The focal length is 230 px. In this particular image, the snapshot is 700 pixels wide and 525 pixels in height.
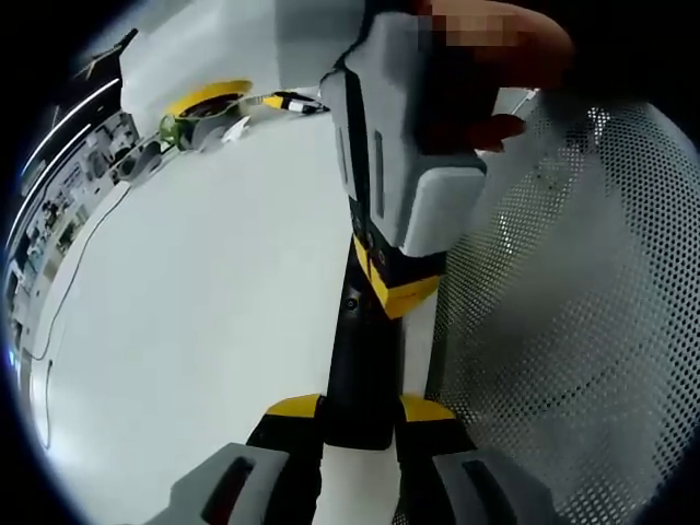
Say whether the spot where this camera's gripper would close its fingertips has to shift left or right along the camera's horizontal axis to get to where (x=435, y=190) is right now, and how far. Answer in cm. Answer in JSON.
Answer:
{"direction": "right", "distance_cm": 2.0}

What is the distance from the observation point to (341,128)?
78mm

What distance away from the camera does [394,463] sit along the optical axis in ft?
0.325

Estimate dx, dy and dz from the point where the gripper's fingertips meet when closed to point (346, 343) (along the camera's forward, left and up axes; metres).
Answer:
(0.002, 0.006, 0.014)

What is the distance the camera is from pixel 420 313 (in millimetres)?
152

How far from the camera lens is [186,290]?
0.169 meters

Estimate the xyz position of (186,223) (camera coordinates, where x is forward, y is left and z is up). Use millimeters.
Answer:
(225, 222, 71)

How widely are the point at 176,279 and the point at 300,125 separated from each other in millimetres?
386

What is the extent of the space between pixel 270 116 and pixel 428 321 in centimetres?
63.0

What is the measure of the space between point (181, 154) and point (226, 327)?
589 millimetres

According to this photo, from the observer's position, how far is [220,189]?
10.26 inches

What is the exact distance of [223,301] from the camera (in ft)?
0.532

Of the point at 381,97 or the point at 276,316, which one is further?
the point at 276,316

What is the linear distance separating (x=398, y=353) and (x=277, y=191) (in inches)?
8.65

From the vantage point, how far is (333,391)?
0.112 meters

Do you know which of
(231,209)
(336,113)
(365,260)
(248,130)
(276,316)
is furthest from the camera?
(248,130)

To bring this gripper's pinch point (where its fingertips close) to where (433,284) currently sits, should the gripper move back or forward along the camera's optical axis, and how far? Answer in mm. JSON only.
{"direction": "back", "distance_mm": 26}

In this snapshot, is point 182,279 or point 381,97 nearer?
point 381,97

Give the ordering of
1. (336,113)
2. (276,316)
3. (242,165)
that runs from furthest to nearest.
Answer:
(242,165), (276,316), (336,113)

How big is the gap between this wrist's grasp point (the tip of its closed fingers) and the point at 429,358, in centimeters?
4.5

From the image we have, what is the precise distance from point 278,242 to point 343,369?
12.9 centimetres

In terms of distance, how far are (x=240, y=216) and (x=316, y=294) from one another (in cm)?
14.2

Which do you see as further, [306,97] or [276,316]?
[306,97]

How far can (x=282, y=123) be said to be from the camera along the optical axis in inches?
16.27

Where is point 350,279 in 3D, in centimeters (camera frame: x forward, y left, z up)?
(14.8, 0.7, 0.0)

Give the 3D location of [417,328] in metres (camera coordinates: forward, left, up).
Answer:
(0.146, -0.037, -0.032)

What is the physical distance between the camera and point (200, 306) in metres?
0.160
